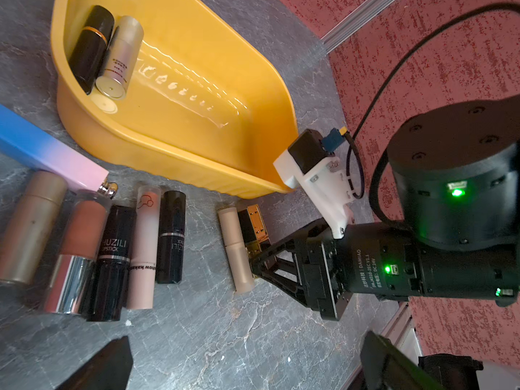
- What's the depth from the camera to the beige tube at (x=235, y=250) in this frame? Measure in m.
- 0.257 m.
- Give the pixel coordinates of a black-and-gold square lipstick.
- (x=253, y=226)
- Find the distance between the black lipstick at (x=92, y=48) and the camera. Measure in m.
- 0.196 m.
